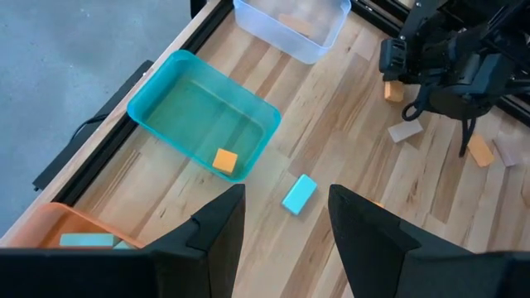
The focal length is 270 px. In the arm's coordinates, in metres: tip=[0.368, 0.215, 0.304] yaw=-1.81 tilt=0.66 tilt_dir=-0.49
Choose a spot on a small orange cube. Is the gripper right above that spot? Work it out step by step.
Small orange cube: pixel (225, 160)
Spot straight below the gripper: (235, 223)
Offset right in the picture: about -0.020 m
Offset up in the picture: about 0.089 m
Picture right, in the arm's axes = (cos(yaw), sin(yaw)) = (cos(-1.81), sin(-1.81)) = (-0.237, -0.972)
Picture up, in the arm's axes = (-sin(yaw), cos(yaw)) = (0.972, -0.237)
Move = offset right * picture right + offset up * picture up = -0.020 * (-0.237, -0.972) + 0.089 * (0.972, -0.237) = (0.091, -0.002) m
Goal = tip + move = (0.368, 0.215) + (0.091, -0.002) = (0.459, 0.213) m
Distance to move = sqrt(0.091^2 + (-0.002)^2) = 0.091 m
Lined up (within 0.02 m)? 0.091 >= 0.02, so no
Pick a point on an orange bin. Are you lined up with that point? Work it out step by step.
Orange bin: pixel (54, 220)
Spot straight below the gripper: (235, 223)
Offset right in the picture: about -0.231 m
Offset up in the picture: about 0.000 m
Picture right, in the arm's axes = (cos(yaw), sin(yaw)) = (cos(-1.81), sin(-1.81)) = (-0.237, -0.972)
Picture up, in the arm's axes = (-sin(yaw), cos(yaw)) = (0.972, -0.237)
Move = offset right * picture right + offset up * picture up = -0.231 * (-0.237, -0.972) + 0.000 * (0.972, -0.237) = (0.055, 0.225) m
Goal = tip + move = (0.368, 0.215) + (0.055, 0.225) = (0.423, 0.440) m
Distance to move = sqrt(0.055^2 + 0.225^2) = 0.232 m
Lined up (within 0.02 m)? 0.232 >= 0.02, so no
